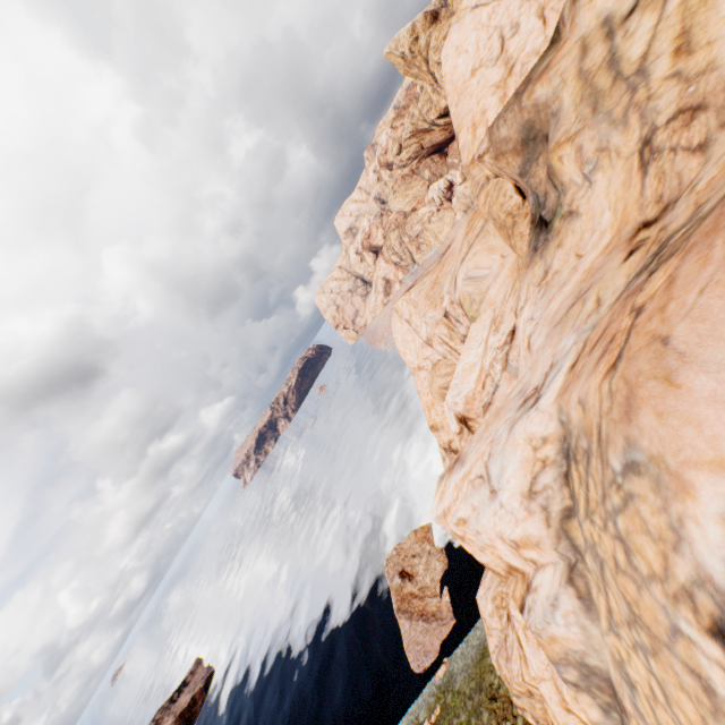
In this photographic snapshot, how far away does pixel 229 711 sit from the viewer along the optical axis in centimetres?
6325

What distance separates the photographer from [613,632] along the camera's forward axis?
201 inches

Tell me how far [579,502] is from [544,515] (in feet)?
3.83

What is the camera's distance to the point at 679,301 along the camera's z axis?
354 centimetres

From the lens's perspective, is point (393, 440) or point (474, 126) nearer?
point (474, 126)

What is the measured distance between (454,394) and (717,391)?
15.0m

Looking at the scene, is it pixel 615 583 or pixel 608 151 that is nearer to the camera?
pixel 615 583

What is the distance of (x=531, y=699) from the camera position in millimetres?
19078

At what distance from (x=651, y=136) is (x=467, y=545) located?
1069 cm

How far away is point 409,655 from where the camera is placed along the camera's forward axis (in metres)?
34.2

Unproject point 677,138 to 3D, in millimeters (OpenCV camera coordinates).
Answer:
(6133, -4349, 7047)

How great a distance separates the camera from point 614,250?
8.26m

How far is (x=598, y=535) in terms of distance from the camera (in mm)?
4824

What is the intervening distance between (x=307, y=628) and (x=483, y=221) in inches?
2458

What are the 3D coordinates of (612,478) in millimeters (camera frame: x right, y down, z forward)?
(2902, 1349, 4211)

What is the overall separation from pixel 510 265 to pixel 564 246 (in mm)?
5717

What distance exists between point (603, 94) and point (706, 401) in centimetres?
1028

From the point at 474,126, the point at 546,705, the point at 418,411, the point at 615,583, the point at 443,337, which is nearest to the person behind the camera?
the point at 615,583

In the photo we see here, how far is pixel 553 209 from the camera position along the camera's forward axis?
492 inches

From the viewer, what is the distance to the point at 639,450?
3.54 metres

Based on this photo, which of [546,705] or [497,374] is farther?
[546,705]

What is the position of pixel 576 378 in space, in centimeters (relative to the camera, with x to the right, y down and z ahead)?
(343, 26, 582)

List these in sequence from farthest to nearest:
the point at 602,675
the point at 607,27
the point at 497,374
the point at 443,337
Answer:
the point at 443,337, the point at 497,374, the point at 607,27, the point at 602,675
